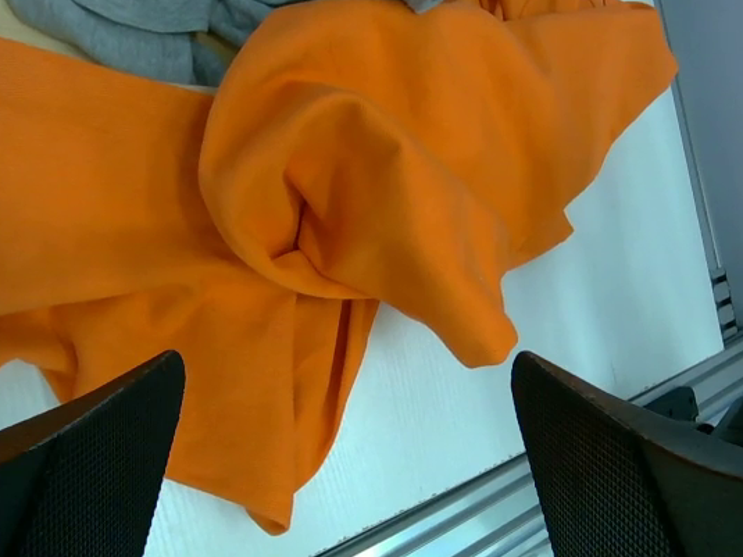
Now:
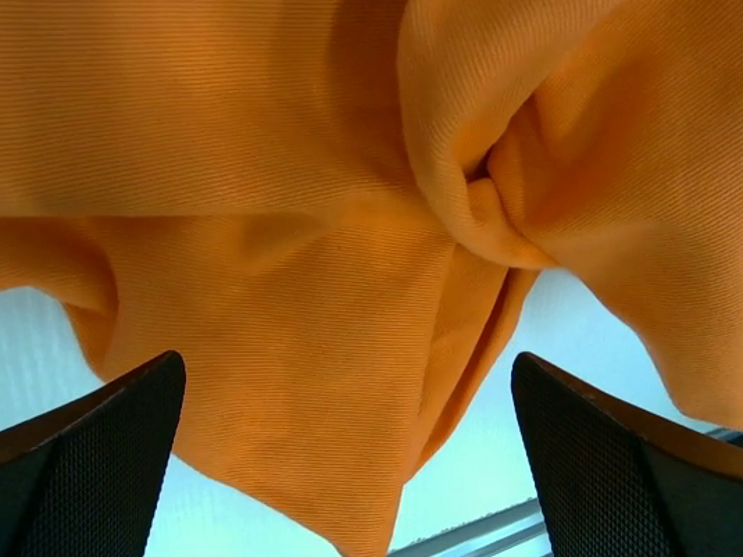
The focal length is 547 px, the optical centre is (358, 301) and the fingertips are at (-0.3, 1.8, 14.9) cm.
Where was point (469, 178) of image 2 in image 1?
[284, 251]
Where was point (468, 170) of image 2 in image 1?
[282, 246]
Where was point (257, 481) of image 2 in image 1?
[188, 472]
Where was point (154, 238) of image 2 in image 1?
[94, 318]
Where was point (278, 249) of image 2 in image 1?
[172, 315]
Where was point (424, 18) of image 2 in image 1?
[205, 169]
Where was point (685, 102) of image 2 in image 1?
[361, 179]
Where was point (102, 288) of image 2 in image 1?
[65, 354]
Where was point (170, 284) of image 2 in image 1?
[110, 347]
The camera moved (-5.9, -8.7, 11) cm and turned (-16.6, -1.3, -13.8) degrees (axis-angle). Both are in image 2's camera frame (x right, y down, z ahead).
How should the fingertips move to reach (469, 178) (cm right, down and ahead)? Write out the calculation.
Same point in image 1: (284, 251)
Lens distortion: small
With the camera's turn undone = (284, 251) rotated by (16.6, 1.3, 13.8) degrees = (327, 67)
Disparity in x = 327 − 469 = -142 px
Pixels from centre = 327 − 358 = -31 px
Depth = (focal length × move right − pixels from centre × move ahead) ÷ disparity = (547 × (-5.9) − (-31) × 11) ÷ (-142) = (-3227.3 − (-341)) ÷ (-142) = -2886.3 ÷ (-142) = 20.3 cm
Right of the camera = (x − centre x) × depth ÷ focal length = (469 − 358) × 20.3 ÷ 547 = 4.1 cm
Down from the camera = (y − centre y) × depth ÷ focal length = (178 − 301) × 20.3 ÷ 547 = -4.6 cm
Offset = (right, down, depth) − fingertips = (4.1, -4.6, 20.3) − (-0.3, 1.8, 14.9) = (4.4, -6.4, 5.4) cm
Would closing now pinch that exact spot? no
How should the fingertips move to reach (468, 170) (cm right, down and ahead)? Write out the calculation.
Same point in image 1: (282, 246)
Lens distortion: small
With the camera's turn undone = (282, 246) rotated by (16.6, 1.3, 13.8) degrees = (326, 61)
Disparity in x = 326 − 468 = -142 px
Pixels from centre = 326 − 358 = -32 px
Depth = (focal length × move right − pixels from centre × move ahead) ÷ disparity = (547 × (-5.9) − (-32) × 11) ÷ (-142) = (-3227.3 − (-352)) ÷ (-142) = -2875.3 ÷ (-142) = 20.2 cm
Right of the camera = (x − centre x) × depth ÷ focal length = (468 − 358) × 20.2 ÷ 547 = 4.1 cm
Down from the camera = (y − centre y) × depth ÷ focal length = (170 − 301) × 20.2 ÷ 547 = -4.8 cm
Offset = (right, down, depth) − fingertips = (4.1, -4.8, 20.2) − (-0.3, 1.8, 14.9) = (4.4, -6.6, 5.3) cm
Would closing now pinch that exact spot? no
